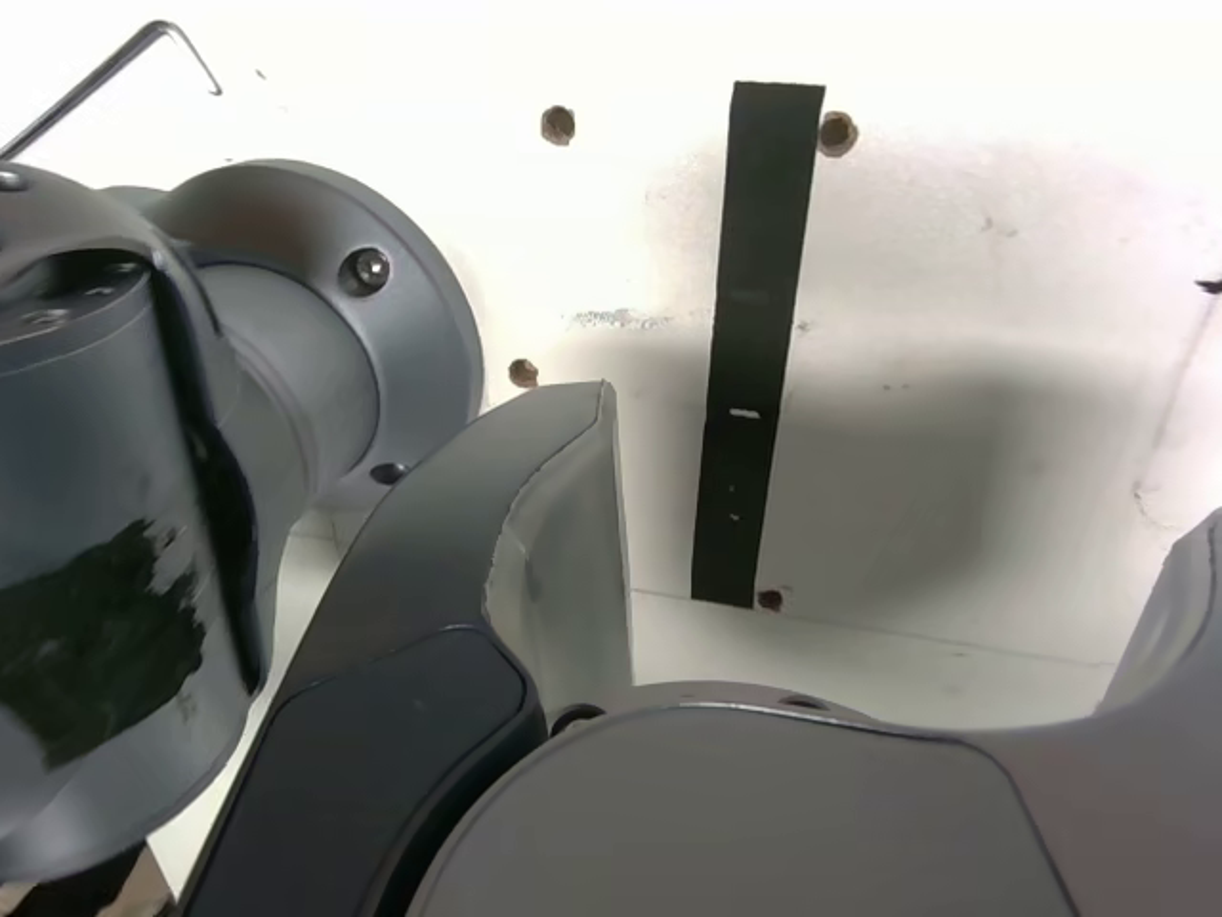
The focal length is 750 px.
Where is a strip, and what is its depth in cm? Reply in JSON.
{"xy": [755, 325], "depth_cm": 19.1}
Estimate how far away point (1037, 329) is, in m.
0.177
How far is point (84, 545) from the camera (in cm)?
11.8
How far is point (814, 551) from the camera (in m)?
0.222
